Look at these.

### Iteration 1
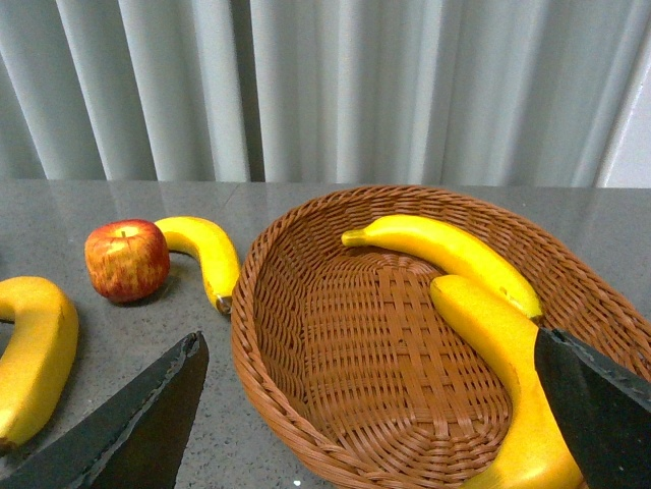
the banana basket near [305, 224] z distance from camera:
39 cm

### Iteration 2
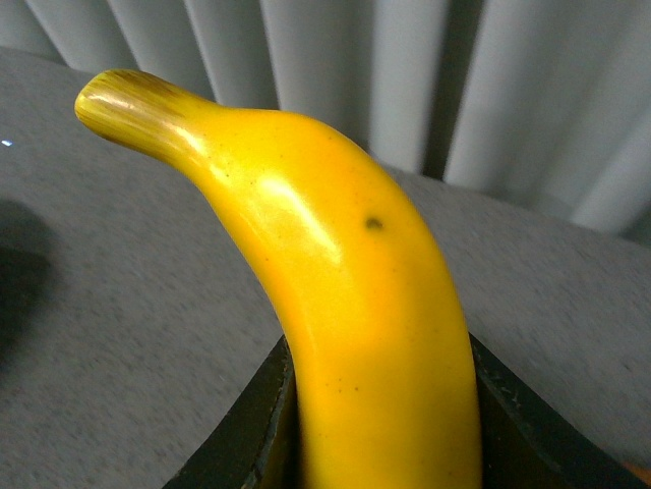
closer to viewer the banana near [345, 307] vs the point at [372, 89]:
The banana near [345, 307]
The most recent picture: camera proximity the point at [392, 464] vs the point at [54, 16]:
The point at [392, 464]
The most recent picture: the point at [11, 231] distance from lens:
37 cm
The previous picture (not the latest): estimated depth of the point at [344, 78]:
56 cm
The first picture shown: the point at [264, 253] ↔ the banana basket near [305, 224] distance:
8 cm
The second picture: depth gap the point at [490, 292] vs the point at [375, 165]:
21 cm
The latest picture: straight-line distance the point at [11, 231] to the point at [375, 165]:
42 cm
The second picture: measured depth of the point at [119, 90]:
10 cm
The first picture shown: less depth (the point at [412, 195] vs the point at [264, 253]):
The point at [264, 253]
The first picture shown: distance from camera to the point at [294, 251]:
37 cm
